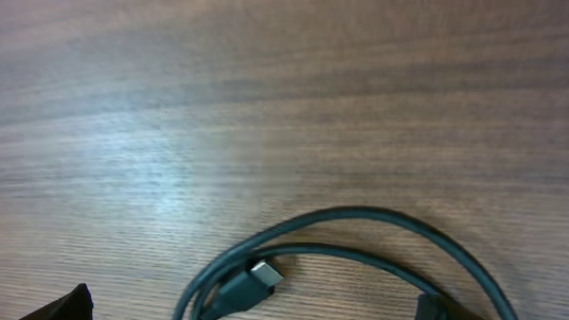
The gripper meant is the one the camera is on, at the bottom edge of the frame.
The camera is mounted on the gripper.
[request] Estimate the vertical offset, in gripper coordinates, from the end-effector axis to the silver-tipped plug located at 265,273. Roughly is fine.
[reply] down 4 centimeters
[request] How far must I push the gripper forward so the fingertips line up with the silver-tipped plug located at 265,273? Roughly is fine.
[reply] about 6 centimeters
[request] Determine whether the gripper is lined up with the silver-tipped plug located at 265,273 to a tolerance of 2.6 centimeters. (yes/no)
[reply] no
